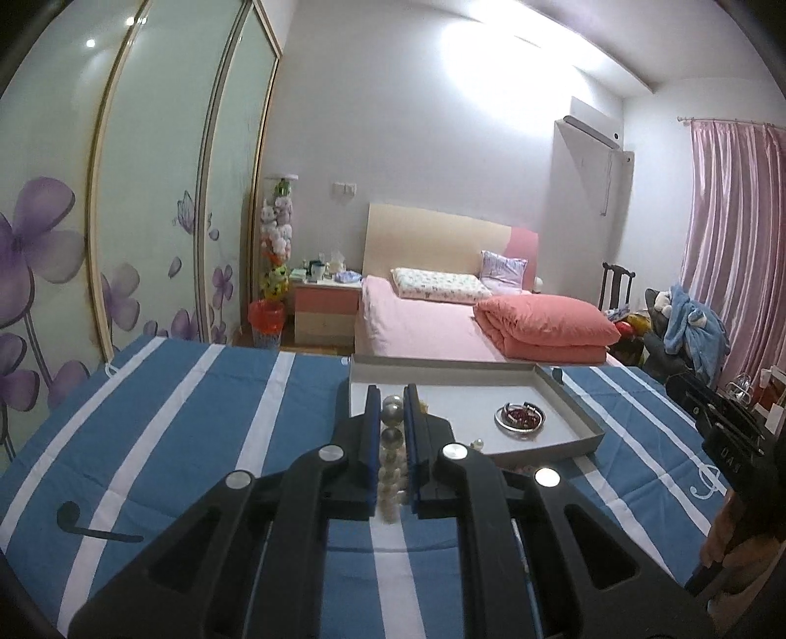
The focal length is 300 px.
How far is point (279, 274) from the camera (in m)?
1.990
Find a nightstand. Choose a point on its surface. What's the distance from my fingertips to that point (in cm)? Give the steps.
Where the fingertips would meet: pixel (392, 399), depth ≈ 13.1 cm
Nightstand: pixel (325, 307), depth ≈ 199.6 cm
Forward = object depth − fingertip depth = 199.6 − 13.1 = 186.5 cm
Right of the fingertips ≈ -44.6 cm
Down from the fingertips ≈ -12.3 cm
Total distance = √(forward² + right² + down²) = √(186.5² + (-44.6)² + (-12.3)²) = 192.2 cm
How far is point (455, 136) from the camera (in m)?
2.030
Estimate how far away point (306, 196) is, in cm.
204.7
